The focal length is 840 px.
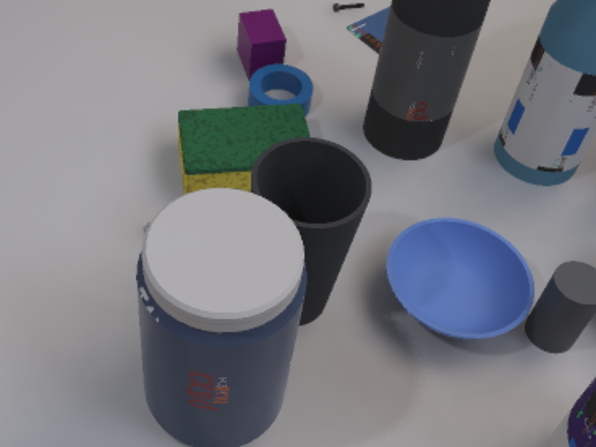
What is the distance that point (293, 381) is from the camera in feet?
1.660

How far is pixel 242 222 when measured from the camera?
0.399 metres

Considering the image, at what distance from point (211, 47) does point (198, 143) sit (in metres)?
0.144

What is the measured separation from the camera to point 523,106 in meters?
0.590

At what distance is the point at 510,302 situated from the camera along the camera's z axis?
0.544 m

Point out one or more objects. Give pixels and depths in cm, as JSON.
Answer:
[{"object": "jar", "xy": [219, 315], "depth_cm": 36.7}, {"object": "block", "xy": [259, 41], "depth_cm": 63.9}, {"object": "sponge", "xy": [232, 141], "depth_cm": 57.9}]

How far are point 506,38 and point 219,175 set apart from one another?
0.305 m

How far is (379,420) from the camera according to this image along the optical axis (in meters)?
0.498

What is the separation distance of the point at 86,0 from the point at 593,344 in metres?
0.481

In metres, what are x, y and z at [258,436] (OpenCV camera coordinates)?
(-0.023, 0.118, 0.474)

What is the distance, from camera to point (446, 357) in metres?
0.529

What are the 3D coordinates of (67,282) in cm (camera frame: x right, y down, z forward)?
(-14.9, 3.8, 53.0)

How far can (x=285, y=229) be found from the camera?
15.73 inches

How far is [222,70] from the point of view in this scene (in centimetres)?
67.0
